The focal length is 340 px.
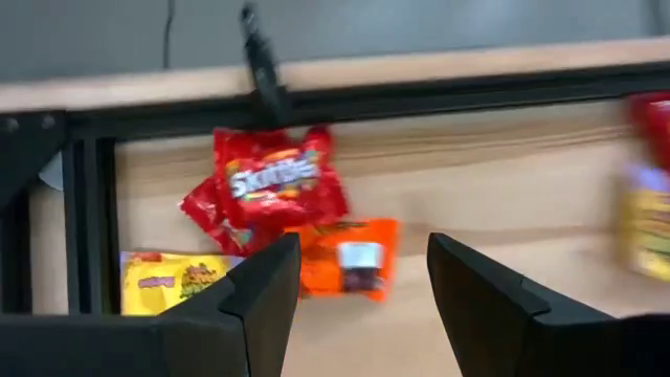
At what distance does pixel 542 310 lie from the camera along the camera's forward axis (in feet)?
0.201

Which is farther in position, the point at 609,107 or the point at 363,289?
the point at 609,107

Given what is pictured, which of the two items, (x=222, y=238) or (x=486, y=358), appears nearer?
(x=486, y=358)

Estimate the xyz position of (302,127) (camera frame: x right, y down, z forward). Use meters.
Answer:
(-0.023, -0.042, 0.225)

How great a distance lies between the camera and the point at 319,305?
0.221 metres

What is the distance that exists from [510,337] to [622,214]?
0.239 meters

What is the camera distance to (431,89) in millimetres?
225

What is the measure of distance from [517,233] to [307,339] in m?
0.159

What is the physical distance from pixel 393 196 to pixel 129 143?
0.584 feet

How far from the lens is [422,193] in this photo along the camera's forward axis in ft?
0.756

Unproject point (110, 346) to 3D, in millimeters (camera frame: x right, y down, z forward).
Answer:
(-24, 16, 35)

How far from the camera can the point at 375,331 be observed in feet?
0.728

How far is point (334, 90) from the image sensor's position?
219 millimetres

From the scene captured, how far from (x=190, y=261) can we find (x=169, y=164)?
65 millimetres

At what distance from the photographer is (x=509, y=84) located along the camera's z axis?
22.8 cm

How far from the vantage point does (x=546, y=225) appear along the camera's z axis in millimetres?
233

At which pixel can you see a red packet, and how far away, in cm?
(281, 178), 20.4 cm

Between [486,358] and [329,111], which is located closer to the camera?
[486,358]

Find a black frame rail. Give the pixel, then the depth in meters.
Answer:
[314,101], 0.219 meters
